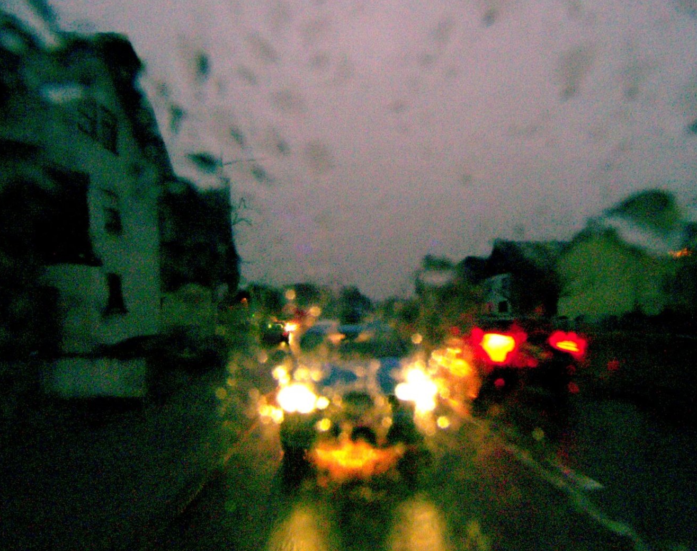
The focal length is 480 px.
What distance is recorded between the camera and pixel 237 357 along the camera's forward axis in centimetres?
2224

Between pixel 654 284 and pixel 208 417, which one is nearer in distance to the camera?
pixel 208 417

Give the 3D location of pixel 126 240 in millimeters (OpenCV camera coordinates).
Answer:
(-8034, -1208, 18193)

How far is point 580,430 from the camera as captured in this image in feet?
22.4

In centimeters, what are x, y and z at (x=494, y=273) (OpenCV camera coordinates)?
(1850, -22, 5998)

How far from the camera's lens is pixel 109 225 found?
17.1m

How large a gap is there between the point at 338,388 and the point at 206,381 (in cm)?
886

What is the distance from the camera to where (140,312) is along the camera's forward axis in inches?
748

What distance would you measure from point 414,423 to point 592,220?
41.1m

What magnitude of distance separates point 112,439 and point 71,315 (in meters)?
5.69

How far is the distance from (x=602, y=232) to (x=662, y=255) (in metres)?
5.04

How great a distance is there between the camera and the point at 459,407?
871cm

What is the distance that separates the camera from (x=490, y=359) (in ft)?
25.3

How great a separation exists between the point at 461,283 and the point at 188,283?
50599mm

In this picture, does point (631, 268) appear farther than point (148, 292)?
Yes

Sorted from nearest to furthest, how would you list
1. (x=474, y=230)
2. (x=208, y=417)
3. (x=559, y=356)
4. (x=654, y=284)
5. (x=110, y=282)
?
1. (x=559, y=356)
2. (x=208, y=417)
3. (x=110, y=282)
4. (x=654, y=284)
5. (x=474, y=230)

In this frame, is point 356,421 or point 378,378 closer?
point 356,421

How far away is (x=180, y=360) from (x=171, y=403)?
22.5 feet

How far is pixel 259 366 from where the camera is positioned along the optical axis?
60.3 feet

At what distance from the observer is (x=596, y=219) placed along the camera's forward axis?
40791mm

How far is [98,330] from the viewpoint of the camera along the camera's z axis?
15.7 m

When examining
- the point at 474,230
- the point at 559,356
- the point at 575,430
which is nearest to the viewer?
the point at 575,430

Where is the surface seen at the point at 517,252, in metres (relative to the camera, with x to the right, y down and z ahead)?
(19.76, -2.53, 55.85)
